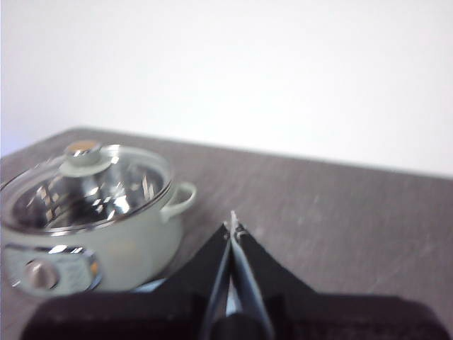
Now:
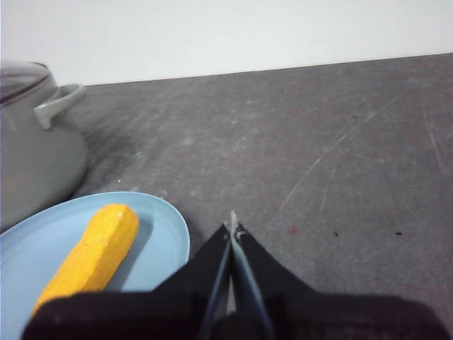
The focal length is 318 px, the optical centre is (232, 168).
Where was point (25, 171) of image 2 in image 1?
[144, 254]
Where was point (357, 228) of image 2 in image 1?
out of view
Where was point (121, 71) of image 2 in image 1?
[209, 137]
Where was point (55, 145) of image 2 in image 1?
[166, 234]
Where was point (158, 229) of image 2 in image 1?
hidden
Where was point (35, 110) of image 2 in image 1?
[161, 211]
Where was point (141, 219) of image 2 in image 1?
hidden
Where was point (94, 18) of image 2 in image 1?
[198, 94]
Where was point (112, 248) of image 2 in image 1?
out of view
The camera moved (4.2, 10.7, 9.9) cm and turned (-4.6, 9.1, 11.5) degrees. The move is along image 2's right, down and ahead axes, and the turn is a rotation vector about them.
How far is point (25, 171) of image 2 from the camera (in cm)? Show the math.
In image 1: (144, 254)
Lens distortion: small
With the camera's turn undone = (144, 254) rotated by (4.6, -9.1, -11.5) degrees = (107, 252)
Disparity in x = 107 − 25 = 82 px
Pixels from centre = 107 − 232 = -125 px
Depth = (focal length × move right − pixels from centre × move ahead) ÷ disparity = (318 × 4.2 − (-125) × 9.9) ÷ 82 = (1335.6 − (-1237.5)) ÷ 82 = 2573.1 ÷ 82 = 31.4 cm
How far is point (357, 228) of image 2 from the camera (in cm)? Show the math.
In image 1: out of view, so can't triangulate
Estimated depth ≈ 28.9 cm
